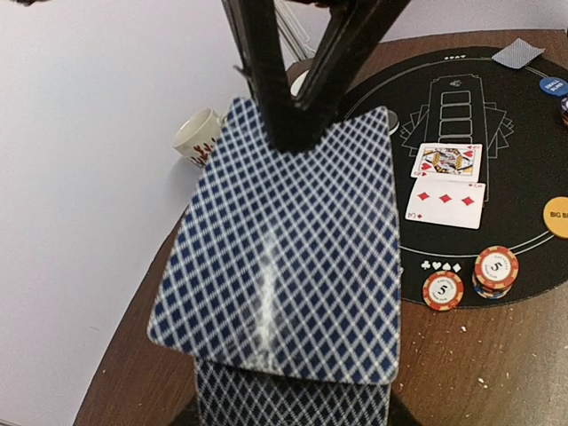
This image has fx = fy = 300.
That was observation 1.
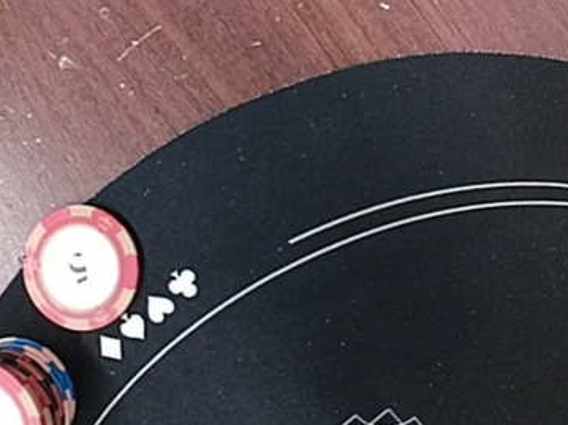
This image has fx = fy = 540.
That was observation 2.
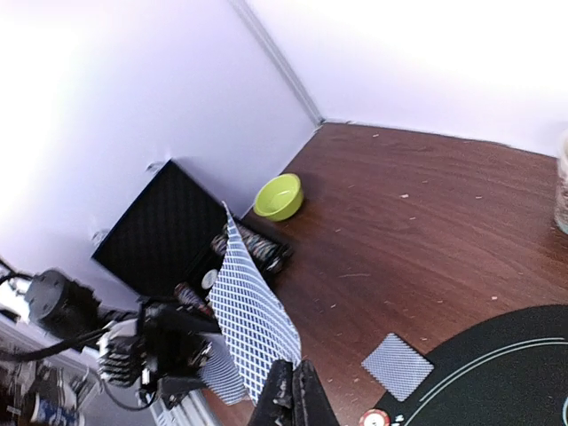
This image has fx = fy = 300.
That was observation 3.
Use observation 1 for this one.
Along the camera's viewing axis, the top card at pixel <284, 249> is 7.2 cm out.
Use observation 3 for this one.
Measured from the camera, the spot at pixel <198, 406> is 46.5 cm away.
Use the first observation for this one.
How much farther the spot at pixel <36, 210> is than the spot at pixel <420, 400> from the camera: 17.7 cm.
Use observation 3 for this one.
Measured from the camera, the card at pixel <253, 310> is 12.7 cm away.
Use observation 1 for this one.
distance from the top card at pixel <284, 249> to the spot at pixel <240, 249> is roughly 1.1 cm
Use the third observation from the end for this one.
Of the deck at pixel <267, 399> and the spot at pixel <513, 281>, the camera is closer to the deck at pixel <267, 399>.
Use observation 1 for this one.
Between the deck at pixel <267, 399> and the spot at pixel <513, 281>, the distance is 23.5 cm.
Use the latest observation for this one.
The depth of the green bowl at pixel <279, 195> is 69.7 cm.
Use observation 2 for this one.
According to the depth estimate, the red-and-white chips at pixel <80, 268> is 16.0 cm from the camera.
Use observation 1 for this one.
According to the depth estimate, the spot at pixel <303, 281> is 6.9 cm from the camera.
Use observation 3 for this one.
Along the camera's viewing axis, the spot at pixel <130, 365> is 18.2 cm out.
